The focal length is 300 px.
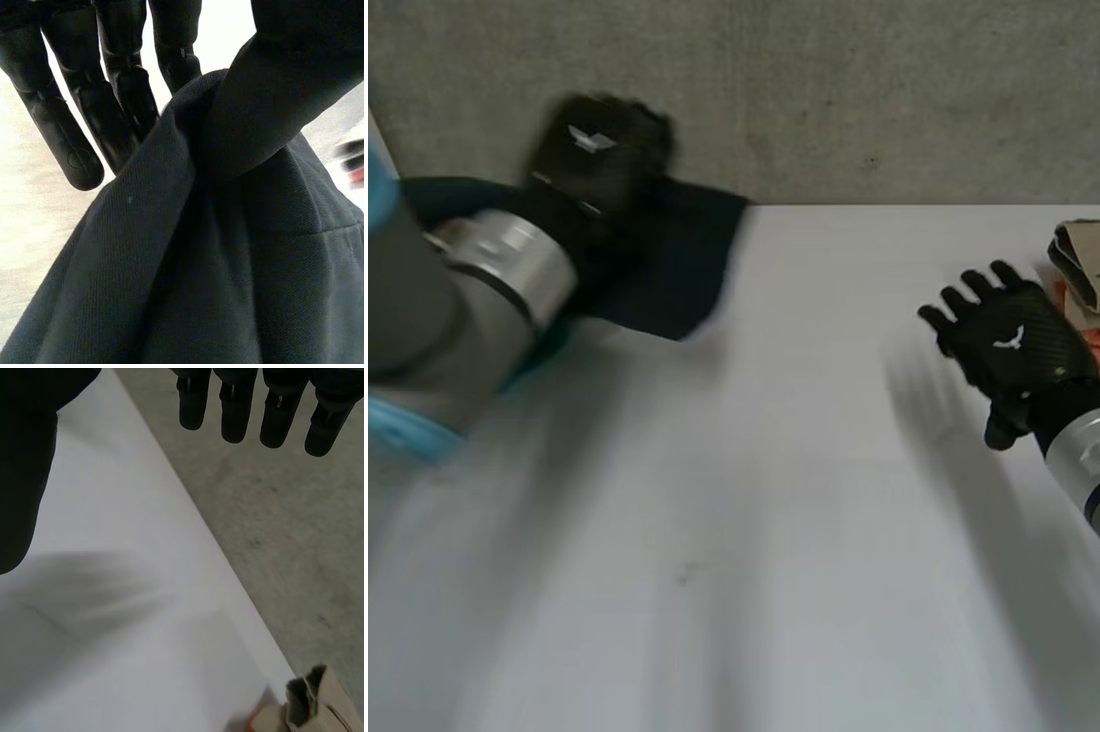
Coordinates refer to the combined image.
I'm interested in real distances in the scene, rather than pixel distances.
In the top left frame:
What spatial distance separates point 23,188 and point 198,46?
0.581m

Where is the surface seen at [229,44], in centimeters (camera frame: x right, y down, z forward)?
(13.6, -39.9, 87.2)

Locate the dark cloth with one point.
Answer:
(224, 266)

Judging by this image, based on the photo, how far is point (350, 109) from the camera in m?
1.087

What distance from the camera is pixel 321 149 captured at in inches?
37.65

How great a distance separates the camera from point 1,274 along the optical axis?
481 mm

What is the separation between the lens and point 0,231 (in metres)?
0.495

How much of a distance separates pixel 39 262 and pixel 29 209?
0.319ft

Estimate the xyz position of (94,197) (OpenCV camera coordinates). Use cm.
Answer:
(-17.6, 3.1, 58.7)

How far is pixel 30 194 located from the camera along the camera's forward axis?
1.738 feet

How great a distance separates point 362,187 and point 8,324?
0.700 meters

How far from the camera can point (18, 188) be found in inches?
20.60

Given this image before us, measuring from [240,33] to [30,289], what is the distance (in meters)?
0.871

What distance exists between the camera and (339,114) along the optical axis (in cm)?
104.8

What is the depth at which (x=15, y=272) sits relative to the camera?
0.491 metres
